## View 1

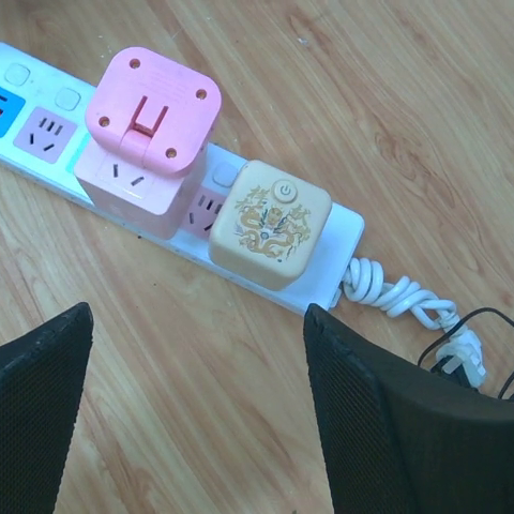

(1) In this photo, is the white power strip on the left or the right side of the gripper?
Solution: Left
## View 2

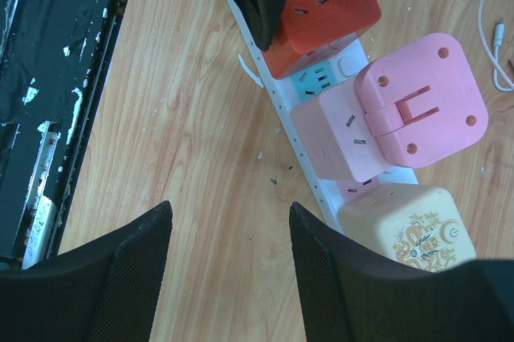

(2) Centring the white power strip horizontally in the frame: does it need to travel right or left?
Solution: Left
